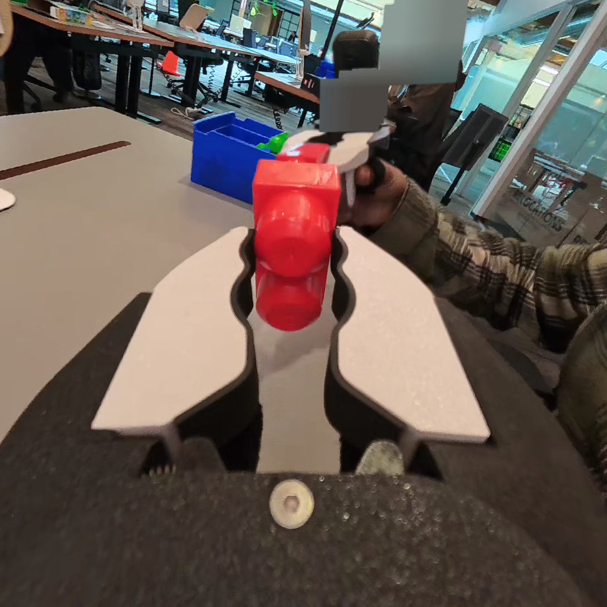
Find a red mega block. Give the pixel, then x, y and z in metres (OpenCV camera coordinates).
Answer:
(295, 188), at (-0.003, -0.042, 0.122)

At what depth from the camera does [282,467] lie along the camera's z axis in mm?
278

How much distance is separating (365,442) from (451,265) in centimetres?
44.6

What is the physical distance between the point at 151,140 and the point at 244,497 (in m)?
0.820

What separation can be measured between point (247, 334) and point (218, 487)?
3.4 cm

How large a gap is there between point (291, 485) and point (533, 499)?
1.46 inches

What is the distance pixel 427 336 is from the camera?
8.5 centimetres

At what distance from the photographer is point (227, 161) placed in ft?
1.884

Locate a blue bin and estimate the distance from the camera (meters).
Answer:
(224, 164), 0.580 meters

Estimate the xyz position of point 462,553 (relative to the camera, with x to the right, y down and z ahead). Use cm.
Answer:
(2.0, 3.1, 5.0)

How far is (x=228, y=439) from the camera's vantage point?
0.079 metres

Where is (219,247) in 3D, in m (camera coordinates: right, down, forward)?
(-0.026, -0.018, 0.109)

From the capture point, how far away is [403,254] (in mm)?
437

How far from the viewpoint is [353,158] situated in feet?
0.912

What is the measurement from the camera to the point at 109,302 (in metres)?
0.336

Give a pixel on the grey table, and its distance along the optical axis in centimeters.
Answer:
(32, 293), 31.3 centimeters

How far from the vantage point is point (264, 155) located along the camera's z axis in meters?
0.552
